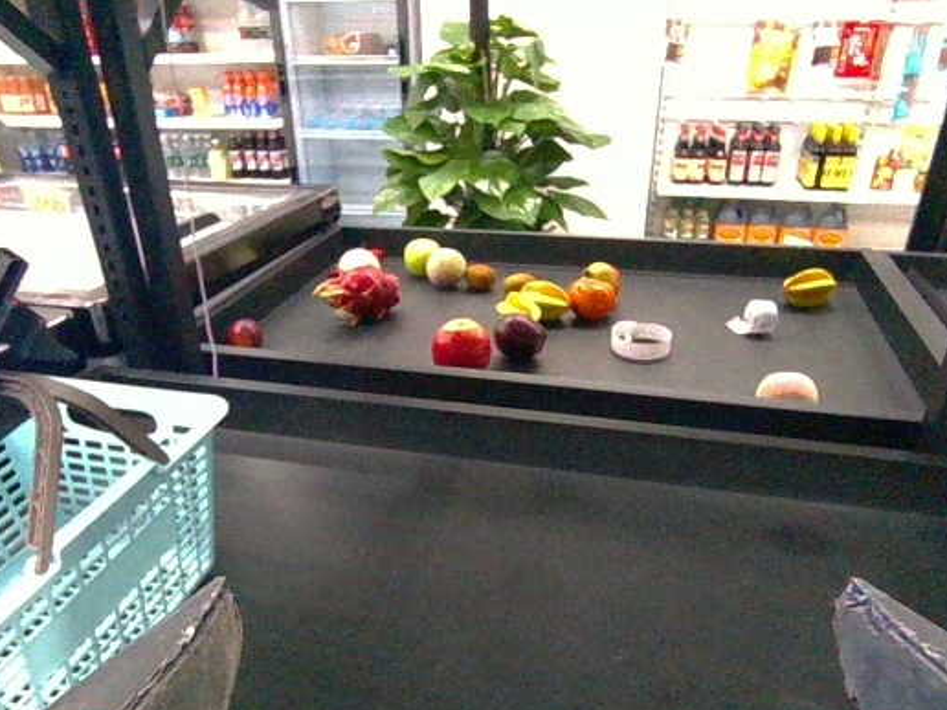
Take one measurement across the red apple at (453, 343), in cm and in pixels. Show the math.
Real size ≈ 9.2 cm
Endpoints: (432, 343), (490, 343)
Size in pixels = 490 − 432 = 58 px
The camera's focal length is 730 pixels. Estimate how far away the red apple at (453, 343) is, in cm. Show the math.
Distance = focal length × real size / size in pixels = 730 × 9.2 / 58 = 115.8 cm
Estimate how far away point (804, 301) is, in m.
1.372
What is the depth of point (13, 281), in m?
0.503
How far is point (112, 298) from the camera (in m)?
1.028
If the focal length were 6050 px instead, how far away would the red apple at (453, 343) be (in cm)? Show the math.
Distance = focal length × real size / size in pixels = 6050 × 9.2 / 58 = 959.7 cm
